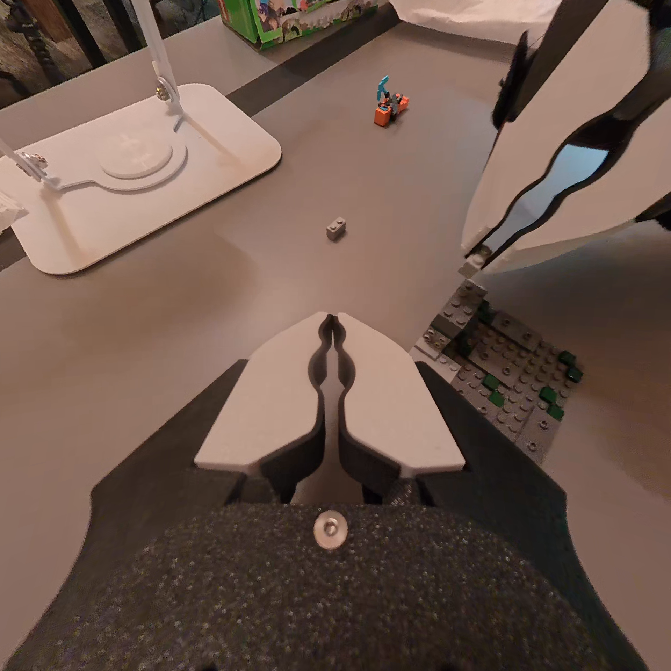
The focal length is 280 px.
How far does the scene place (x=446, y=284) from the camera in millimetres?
218

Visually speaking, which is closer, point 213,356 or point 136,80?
point 213,356

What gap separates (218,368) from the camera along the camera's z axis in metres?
0.189

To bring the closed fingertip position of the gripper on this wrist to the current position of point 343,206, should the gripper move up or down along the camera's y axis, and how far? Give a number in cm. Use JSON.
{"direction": "up", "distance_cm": 10.4}

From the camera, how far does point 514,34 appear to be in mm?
324

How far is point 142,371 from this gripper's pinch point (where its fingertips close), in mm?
139

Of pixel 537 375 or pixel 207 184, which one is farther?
pixel 207 184

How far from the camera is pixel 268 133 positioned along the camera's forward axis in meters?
0.278

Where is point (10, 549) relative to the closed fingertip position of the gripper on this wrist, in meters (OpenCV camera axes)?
(-0.170, 0.122, 0.005)

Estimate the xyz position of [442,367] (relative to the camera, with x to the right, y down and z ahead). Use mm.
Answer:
(71, 21, 185)

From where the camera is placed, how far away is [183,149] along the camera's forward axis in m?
0.260

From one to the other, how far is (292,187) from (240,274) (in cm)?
10.1

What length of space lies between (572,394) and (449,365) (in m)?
0.083

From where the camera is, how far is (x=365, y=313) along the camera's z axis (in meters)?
0.207

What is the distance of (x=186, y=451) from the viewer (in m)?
0.066

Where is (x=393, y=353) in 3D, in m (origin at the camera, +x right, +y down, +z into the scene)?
(0.020, 0.006, 0.099)

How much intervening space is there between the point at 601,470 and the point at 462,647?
7.71 inches

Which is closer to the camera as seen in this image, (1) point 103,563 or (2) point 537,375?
(1) point 103,563

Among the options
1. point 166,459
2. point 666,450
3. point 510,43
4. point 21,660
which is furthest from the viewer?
point 510,43

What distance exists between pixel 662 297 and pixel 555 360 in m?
0.112

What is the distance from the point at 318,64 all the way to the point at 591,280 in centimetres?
37.4

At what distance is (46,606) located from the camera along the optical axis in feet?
0.459

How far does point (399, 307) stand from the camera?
21.0cm

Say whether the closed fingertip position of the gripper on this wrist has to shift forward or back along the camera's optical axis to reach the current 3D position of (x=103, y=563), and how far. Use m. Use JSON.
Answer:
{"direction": "back", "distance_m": 0.096}

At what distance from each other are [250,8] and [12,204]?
0.315 m

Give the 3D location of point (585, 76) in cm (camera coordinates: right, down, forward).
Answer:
(9.2, -9.5, 10.4)

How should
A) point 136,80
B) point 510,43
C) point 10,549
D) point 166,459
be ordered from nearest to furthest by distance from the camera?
point 166,459 < point 10,549 < point 136,80 < point 510,43
